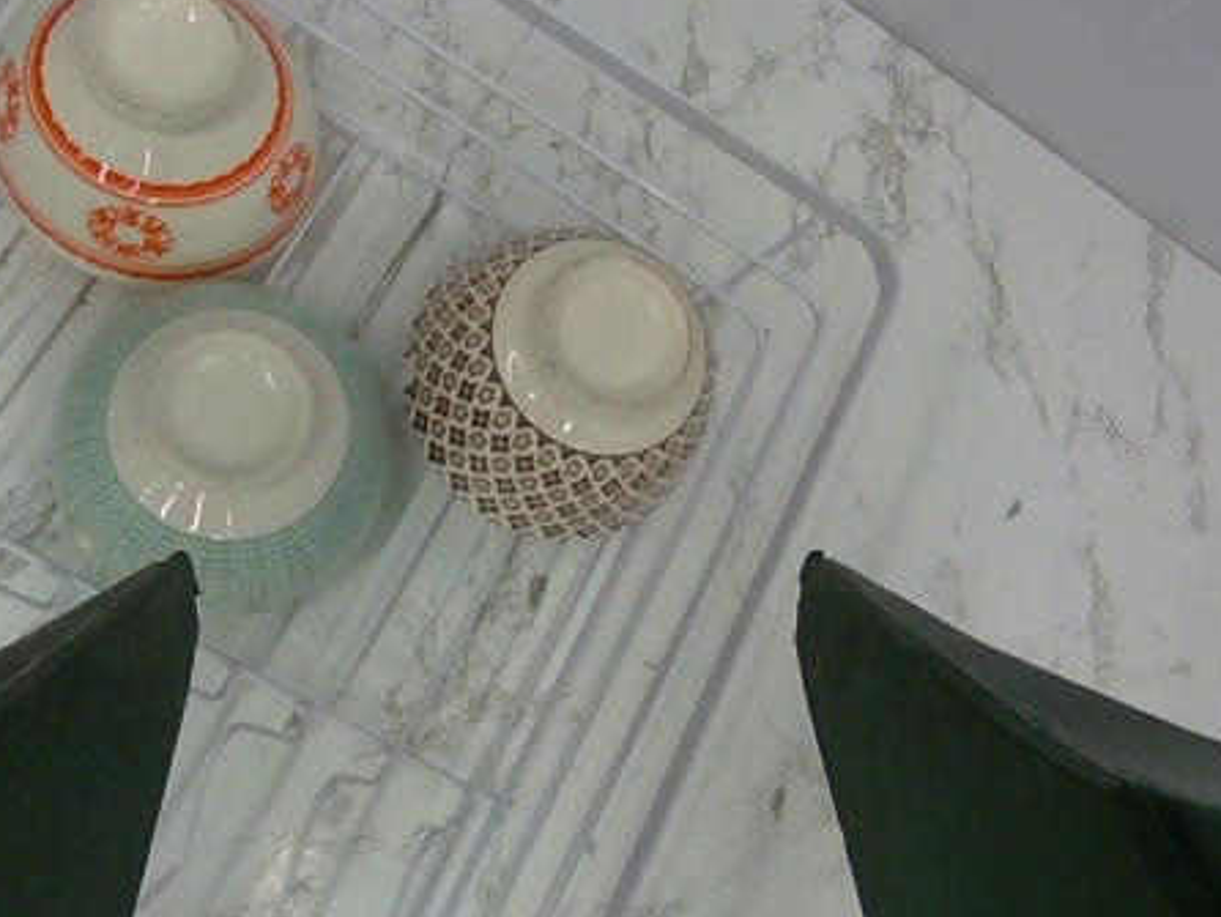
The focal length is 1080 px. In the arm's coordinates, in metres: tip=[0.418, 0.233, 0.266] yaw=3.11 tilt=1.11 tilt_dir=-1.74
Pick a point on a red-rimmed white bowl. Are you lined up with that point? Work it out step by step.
Red-rimmed white bowl: at (149, 108)
Going straight down, the gripper lands at: (307, 652)
Gap right in the picture ≈ -0.062 m
Gap up in the picture ≈ 0.157 m
Picture right, in the arm's axes = (cos(yaw), sin(yaw)) = (cos(3.11), sin(3.11)) = (-1.000, 0.032)
Picture up, in the arm's axes = (-sin(yaw), cos(yaw)) = (-0.032, -1.000)
Move = gap right × picture right + gap up × picture up = -0.062 × (-1.000, 0.032) + 0.157 × (-0.032, -1.000) = (0.057, -0.159) m
New position = tip + move = (0.418, 0.233) + (0.057, -0.159) = (0.475, 0.074) m
Length of the move = √(0.057² + (-0.159)²) = 0.169 m
Lined up (within 0.02 m)? 0.169 ≥ 0.02, so no
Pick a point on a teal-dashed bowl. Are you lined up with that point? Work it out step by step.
Teal-dashed bowl: at (266, 573)
Going straight down, the gripper lands at: (307, 652)
Gap right in the picture ≈ -0.019 m
Gap up in the picture ≈ 0.021 m
Picture right, in the arm's axes = (cos(yaw), sin(yaw)) = (cos(3.11), sin(3.11)) = (-1.000, 0.032)
Picture up, in the arm's axes = (-sin(yaw), cos(yaw)) = (-0.032, -1.000)
Move = gap right × picture right + gap up × picture up = -0.019 × (-1.000, 0.032) + 0.021 × (-0.032, -1.000) = (0.018, -0.022) m
New position = tip + move = (0.418, 0.233) + (0.018, -0.022) = (0.436, 0.211) m
Length of the move = √(0.018² + (-0.022)²) = 0.028 m
Lined up (within 0.02 m)? 0.028 ≥ 0.02, so no
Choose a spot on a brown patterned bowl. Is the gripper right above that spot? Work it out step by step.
Brown patterned bowl: at (557, 349)
Going straight down, the gripper lands at: (307, 652)
Gap right in the picture ≈ 0.064 m
Gap up in the picture ≈ 0.090 m
Picture right, in the arm's axes = (cos(yaw), sin(yaw)) = (cos(3.11), sin(3.11)) = (-1.000, 0.032)
Picture up, in the arm's axes = (-sin(yaw), cos(yaw)) = (-0.032, -1.000)
Move = gap right × picture right + gap up × picture up = 0.064 × (-1.000, 0.032) + 0.090 × (-0.032, -1.000) = (-0.067, -0.088) m
New position = tip + move = (0.418, 0.233) + (-0.067, -0.088) = (0.351, 0.145) m
Length of the move = √((-0.067)² + (-0.088)²) = 0.111 m
Lined up (within 0.02 m)? 0.111 ≥ 0.02, so no
